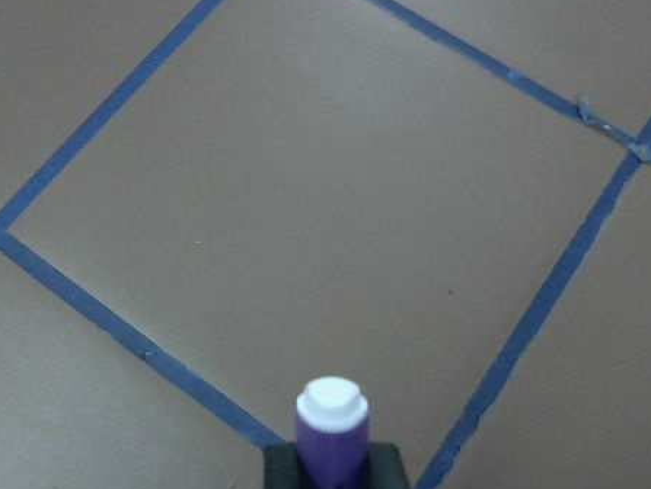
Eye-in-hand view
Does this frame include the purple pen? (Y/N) Y
